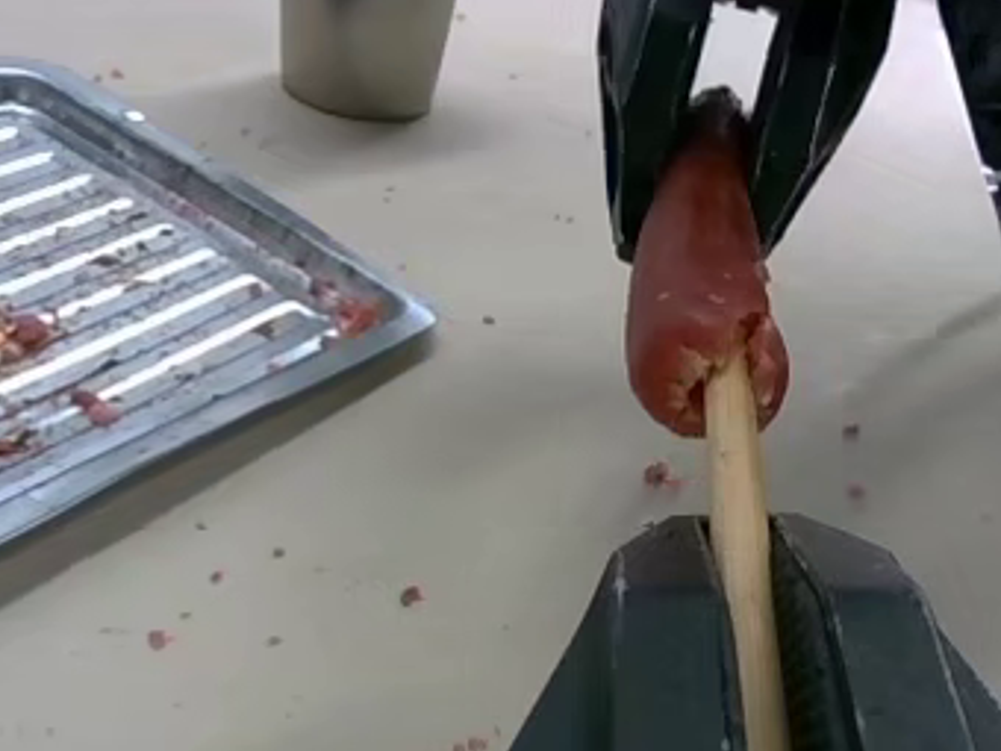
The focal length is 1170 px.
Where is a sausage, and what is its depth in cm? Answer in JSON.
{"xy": [696, 290], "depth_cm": 12.8}
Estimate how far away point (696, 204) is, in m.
0.145
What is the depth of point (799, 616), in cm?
8.0
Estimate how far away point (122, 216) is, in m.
0.277
